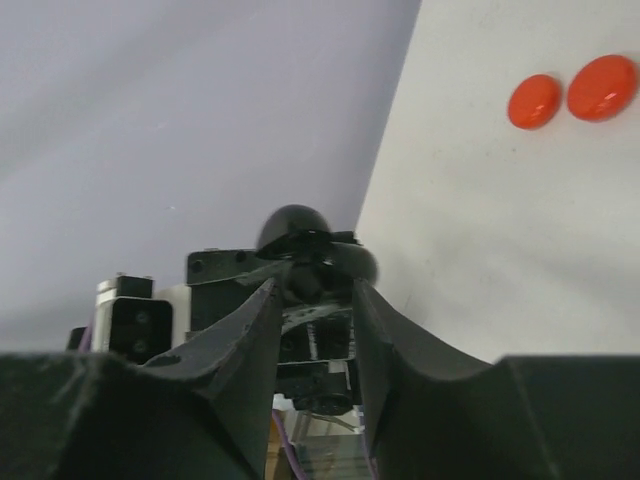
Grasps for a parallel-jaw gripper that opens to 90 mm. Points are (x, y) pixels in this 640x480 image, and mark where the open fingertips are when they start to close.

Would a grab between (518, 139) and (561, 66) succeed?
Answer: Yes

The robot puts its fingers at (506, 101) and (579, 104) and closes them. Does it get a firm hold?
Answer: No

